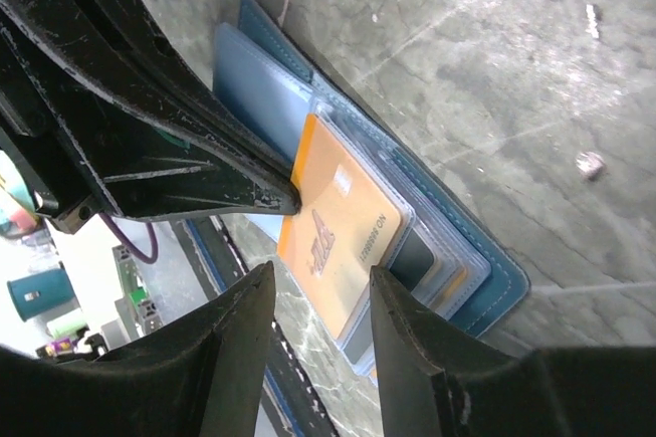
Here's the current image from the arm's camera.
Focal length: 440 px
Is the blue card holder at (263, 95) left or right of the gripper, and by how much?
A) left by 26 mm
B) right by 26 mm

A)

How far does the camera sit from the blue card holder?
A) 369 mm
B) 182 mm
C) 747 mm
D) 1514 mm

B)

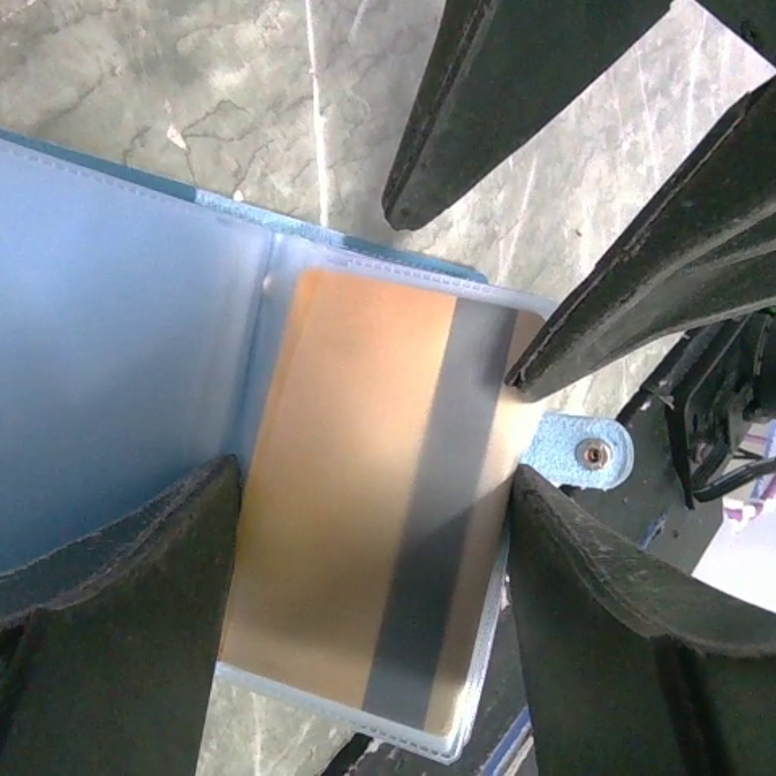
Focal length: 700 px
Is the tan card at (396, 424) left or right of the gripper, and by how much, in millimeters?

Right by 5 mm.

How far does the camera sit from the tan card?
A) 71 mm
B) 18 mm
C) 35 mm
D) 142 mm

D)

